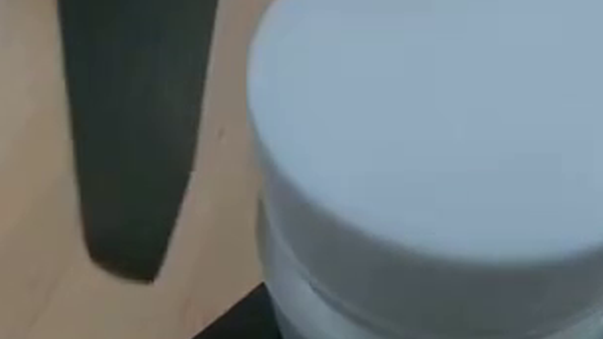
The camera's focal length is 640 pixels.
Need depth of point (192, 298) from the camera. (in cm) 25.2
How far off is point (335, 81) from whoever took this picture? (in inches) 2.1
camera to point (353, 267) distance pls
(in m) 0.050
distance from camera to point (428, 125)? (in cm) 4.9
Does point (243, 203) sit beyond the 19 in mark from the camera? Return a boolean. false
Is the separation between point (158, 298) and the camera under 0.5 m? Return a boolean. true
